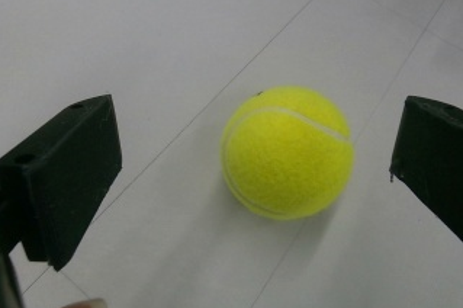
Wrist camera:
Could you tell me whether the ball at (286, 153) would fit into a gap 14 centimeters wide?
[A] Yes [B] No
[A]
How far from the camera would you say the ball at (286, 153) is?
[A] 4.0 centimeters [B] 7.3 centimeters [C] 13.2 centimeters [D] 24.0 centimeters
[C]
